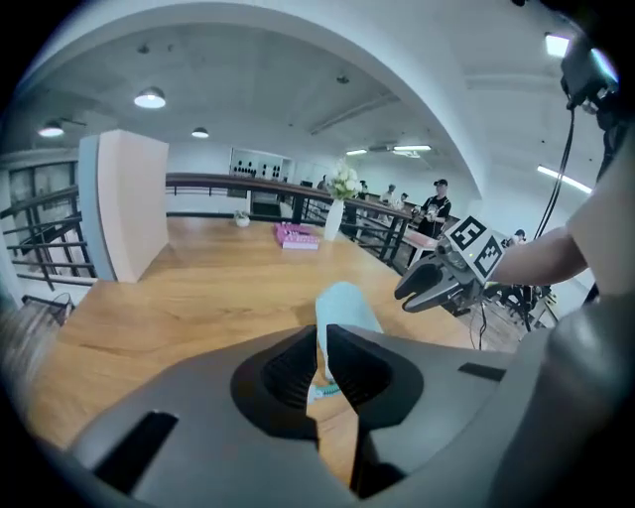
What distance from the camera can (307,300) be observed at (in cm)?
34.7

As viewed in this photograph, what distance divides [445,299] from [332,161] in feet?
21.167

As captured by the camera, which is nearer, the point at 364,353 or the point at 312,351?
the point at 364,353

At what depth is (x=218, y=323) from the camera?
0.742ft

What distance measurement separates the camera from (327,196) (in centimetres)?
100.0

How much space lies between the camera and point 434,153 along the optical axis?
10.706 feet

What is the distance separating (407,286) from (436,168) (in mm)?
5434

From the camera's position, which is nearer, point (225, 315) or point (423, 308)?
point (423, 308)

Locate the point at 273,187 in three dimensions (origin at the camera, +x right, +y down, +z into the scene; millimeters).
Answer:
(-274, -397, 842)

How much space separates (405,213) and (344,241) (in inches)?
43.24

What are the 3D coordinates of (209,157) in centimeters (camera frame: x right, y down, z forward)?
(-360.3, -316.5, 382.1)

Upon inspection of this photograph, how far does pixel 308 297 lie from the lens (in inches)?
14.07

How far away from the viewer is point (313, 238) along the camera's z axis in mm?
657

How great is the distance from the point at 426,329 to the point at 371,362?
0.394 metres

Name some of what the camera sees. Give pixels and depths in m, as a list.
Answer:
- pouch (342,303): 0.296 m

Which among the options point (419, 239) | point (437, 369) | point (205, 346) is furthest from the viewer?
point (419, 239)

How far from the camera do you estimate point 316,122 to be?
151.53 inches

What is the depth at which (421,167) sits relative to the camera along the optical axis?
386.0 cm
